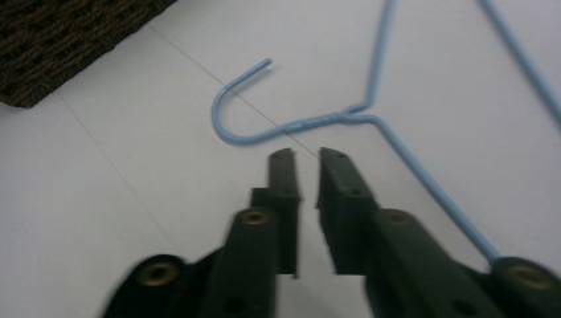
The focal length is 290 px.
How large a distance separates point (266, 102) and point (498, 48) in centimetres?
15.3

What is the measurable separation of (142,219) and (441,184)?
6.62 inches

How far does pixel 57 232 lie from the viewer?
0.172 metres

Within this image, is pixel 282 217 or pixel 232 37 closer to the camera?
pixel 282 217

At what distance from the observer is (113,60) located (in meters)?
0.232

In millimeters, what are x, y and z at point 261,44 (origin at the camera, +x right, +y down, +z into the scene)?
(-14, -86, 216)

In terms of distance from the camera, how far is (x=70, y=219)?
6.88 inches

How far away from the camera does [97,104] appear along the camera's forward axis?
0.701ft

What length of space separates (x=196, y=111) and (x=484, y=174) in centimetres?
17.6

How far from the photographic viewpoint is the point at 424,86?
17.9cm

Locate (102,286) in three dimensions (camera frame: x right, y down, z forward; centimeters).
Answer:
(-9.6, 6.9, 15.4)

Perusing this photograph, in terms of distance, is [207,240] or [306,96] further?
[306,96]

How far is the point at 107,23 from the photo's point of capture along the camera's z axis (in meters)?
0.224

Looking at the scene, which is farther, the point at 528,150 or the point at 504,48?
the point at 504,48

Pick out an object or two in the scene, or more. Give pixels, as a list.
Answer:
- hanger (438, 192)

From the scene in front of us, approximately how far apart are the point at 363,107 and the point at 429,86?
0.044m

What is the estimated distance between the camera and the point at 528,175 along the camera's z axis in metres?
0.147

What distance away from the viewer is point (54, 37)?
20.7 centimetres
